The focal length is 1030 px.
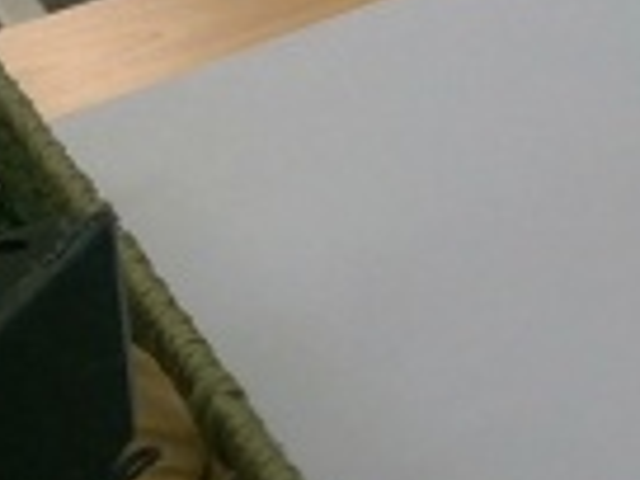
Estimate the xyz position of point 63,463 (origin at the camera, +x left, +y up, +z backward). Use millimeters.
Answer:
(21, -19, -89)

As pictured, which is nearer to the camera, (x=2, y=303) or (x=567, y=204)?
(x=2, y=303)

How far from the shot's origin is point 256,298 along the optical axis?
348 mm

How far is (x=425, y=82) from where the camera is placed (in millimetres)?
428

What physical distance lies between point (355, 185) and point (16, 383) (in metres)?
0.308

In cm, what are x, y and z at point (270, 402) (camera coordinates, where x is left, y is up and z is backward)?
(1.5, -5.0, -31.7)

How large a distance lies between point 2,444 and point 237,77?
0.364m

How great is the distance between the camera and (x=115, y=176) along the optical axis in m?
0.396

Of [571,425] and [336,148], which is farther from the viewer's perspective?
[336,148]

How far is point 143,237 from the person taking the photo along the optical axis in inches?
14.68

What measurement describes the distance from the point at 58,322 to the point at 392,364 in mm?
243

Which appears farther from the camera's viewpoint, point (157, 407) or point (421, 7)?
point (421, 7)

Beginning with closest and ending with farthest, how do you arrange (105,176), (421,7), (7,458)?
(7,458), (105,176), (421,7)

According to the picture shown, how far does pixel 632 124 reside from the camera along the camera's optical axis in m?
0.404

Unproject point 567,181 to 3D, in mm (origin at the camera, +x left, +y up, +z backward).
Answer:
(-94, 22, -382)

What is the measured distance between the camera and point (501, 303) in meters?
0.341

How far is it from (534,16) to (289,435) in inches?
9.45

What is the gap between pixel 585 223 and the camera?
14.41 inches

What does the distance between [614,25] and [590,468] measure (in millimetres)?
232

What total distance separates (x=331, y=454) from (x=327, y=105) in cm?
16.5

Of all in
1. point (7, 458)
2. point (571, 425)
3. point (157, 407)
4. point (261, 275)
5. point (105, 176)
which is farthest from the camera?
point (105, 176)

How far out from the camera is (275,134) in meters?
0.408

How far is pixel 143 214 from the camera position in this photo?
38.1cm
